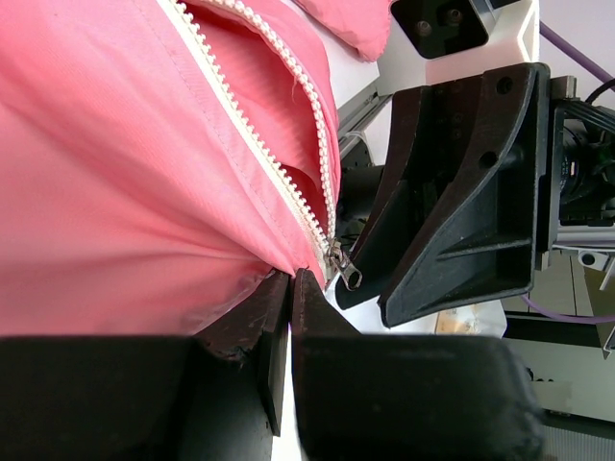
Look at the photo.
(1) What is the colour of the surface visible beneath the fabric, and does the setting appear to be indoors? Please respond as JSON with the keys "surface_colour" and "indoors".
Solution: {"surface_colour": "white", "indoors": true}
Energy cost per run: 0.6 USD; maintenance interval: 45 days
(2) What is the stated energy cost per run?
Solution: 0.6 USD
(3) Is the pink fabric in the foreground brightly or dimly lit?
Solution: Brightly lit.
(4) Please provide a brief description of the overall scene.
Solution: A pink fabric item with an open, pale-toothed zipper fills the left side of the view. Dark gripper fingers are at the bottom edge, close to the metal zipper slider. On the right, a black mechanical part that resembles another gripper extends toward the zipper, with cables behind it.
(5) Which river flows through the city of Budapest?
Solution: The Danube.
(6) Depth-wise, the point at column 578, row 169 or the point at column 424, row 303: which comes first?
Solution: the point at column 424, row 303
(7) Checking: how far is the point near column 116, row 173 from my camera right now? No need to be exact. Say it as you would aloud.
Solution: one hundred thirty-four millimetres
(8) How much further from the camera does the point at column 576, row 398 appear to be than the point at column 407, row 95? No need to be exact. Say it as you would aloud.
Solution: three thousand three hundred ten millimetres
